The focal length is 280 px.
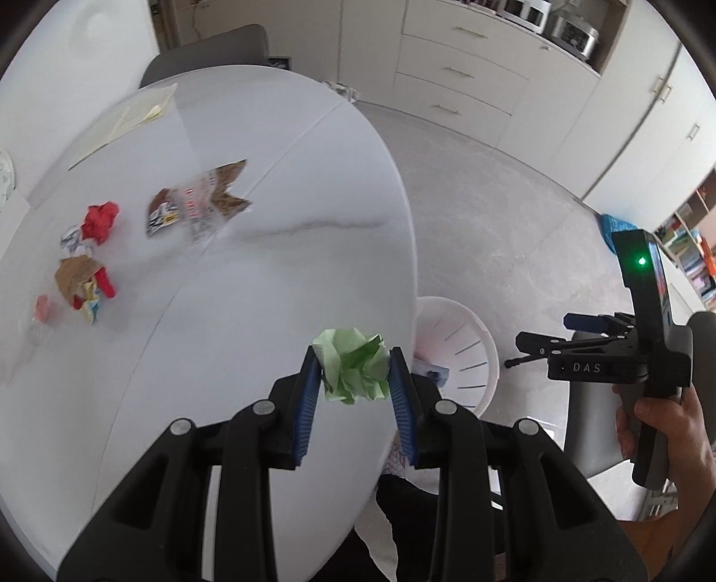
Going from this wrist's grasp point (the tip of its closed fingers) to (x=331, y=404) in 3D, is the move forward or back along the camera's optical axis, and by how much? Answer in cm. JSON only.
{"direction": "forward", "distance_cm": 8.0}

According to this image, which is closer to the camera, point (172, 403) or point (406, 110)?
point (172, 403)

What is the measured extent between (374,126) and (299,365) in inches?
69.60

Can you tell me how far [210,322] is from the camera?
23.0cm

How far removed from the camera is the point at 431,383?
0.300 feet

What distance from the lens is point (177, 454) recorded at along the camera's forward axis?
0.052 m

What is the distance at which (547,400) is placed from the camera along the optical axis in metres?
0.930

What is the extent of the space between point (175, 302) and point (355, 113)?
381 mm

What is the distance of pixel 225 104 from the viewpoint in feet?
1.294

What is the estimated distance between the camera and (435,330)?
1.922ft

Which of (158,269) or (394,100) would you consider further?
(394,100)

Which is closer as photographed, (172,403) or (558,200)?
(172,403)

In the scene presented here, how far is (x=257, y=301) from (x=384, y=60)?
6.074ft

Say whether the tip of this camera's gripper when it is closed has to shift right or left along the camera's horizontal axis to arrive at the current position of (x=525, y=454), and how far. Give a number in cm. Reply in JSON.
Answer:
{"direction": "right", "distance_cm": 4.6}

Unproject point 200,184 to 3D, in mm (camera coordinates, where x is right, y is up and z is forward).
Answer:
(-169, 119, 256)

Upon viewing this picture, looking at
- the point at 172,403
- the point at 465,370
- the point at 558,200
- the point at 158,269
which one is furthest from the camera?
the point at 558,200

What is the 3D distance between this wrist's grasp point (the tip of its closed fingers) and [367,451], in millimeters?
115

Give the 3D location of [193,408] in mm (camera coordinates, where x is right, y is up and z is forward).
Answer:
(-140, -103, 197)

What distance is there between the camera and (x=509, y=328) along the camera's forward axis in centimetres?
105.8

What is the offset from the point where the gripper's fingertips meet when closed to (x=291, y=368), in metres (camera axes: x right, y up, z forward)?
(-0.051, -0.029, 0.090)

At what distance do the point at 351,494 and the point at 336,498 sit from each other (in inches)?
0.51

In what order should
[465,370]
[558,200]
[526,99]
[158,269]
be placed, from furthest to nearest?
[558,200]
[526,99]
[465,370]
[158,269]

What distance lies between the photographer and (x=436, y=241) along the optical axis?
121.2 centimetres

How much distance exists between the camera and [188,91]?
1.436ft

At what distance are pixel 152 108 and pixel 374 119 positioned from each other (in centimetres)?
152.3

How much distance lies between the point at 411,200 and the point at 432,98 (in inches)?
33.69

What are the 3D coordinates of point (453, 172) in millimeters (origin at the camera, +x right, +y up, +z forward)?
(590, 693, 1428)
